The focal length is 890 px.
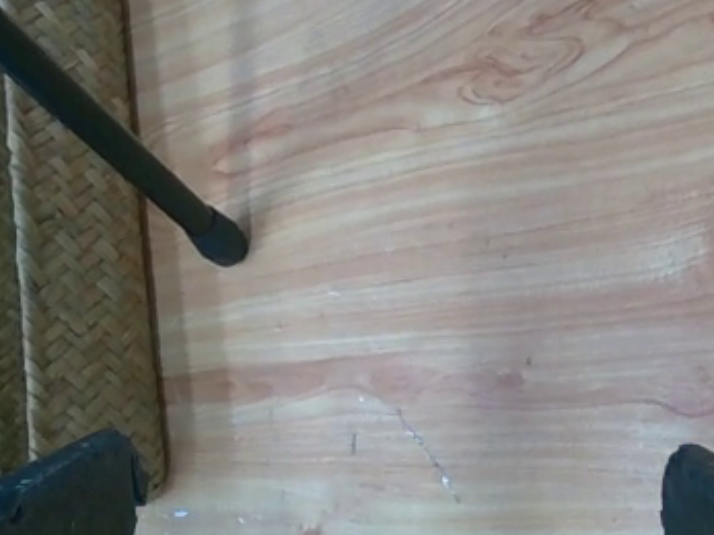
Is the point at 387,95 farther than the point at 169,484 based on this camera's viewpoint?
No

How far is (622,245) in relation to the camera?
0.26 metres

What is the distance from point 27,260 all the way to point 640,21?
25.5 centimetres

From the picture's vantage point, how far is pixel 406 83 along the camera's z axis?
0.32 metres

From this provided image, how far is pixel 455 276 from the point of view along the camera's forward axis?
29.9cm

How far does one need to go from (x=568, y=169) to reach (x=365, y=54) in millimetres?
97

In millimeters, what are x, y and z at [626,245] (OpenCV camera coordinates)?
(81, -6, 259)

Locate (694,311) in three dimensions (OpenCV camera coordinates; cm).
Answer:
(9.6, 1.3, 24.4)

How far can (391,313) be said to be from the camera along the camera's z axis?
315 millimetres

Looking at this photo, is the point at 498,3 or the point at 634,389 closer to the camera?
the point at 634,389

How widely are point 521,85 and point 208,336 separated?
0.563 ft

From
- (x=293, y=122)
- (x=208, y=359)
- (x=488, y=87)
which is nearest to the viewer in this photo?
(x=488, y=87)

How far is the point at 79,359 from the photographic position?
0.38 m

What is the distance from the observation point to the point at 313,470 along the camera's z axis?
1.099ft

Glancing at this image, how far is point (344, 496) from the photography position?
0.32 m

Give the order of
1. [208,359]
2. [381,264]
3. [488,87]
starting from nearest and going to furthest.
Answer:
[488,87], [381,264], [208,359]

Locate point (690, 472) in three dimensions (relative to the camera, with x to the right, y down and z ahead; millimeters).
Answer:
(49, 30, 123)

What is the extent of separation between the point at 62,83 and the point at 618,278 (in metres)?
0.18

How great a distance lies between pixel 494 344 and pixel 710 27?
0.12m

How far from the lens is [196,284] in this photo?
1.268 feet

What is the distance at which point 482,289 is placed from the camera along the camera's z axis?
29.1 cm

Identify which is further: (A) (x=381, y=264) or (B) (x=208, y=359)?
(B) (x=208, y=359)

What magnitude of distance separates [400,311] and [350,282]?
26 mm
